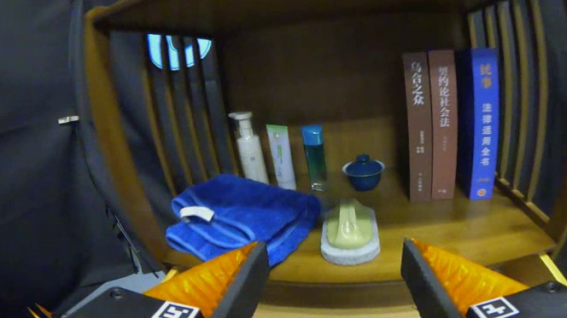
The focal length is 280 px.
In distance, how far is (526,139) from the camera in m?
0.291

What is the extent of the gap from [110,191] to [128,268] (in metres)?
0.494

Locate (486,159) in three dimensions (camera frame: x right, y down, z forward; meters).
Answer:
(0.300, 0.009, 0.340)

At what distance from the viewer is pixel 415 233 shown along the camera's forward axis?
0.341 metres

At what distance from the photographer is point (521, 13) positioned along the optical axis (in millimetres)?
225

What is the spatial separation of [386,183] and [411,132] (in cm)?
16.4

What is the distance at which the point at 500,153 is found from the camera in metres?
0.367

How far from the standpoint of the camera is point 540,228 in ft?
0.806

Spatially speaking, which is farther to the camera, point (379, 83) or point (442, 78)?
point (379, 83)

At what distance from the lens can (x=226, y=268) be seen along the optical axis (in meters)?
0.122

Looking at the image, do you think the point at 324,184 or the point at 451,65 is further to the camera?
the point at 324,184

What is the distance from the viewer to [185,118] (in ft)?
1.526

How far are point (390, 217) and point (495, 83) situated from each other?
11.01 inches

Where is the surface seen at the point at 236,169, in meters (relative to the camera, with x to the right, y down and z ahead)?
(-0.103, 0.027, 0.611)

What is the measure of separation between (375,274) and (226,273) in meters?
0.232

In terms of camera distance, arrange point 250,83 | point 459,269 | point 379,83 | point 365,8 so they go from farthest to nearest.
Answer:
point 250,83
point 379,83
point 365,8
point 459,269

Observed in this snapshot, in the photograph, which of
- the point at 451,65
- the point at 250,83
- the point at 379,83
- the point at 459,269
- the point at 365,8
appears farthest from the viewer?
the point at 250,83

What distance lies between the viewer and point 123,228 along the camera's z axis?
3.955 feet

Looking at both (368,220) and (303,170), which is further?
(303,170)

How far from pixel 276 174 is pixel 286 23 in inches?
13.57

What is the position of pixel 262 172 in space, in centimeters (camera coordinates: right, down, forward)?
(-4.2, 3.1, 55.2)

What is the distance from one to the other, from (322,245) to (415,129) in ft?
0.756

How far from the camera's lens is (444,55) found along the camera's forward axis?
1.052 feet
